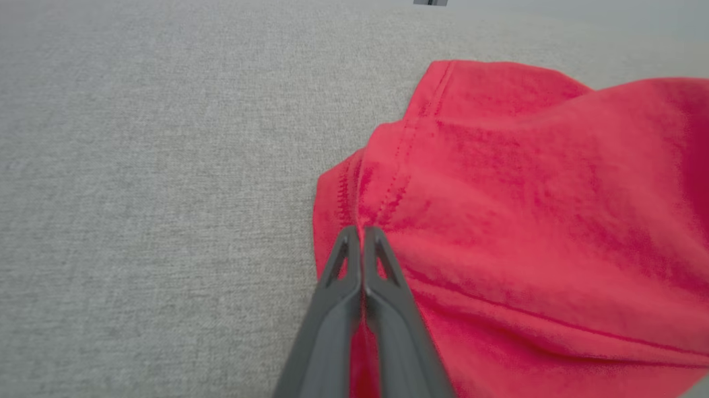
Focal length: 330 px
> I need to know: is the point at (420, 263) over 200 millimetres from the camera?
No.
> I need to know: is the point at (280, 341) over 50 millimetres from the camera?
Yes.
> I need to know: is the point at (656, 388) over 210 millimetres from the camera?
No.
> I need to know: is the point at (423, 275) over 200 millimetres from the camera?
No.
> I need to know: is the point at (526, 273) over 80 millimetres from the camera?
Yes.
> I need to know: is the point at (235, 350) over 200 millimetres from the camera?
No.
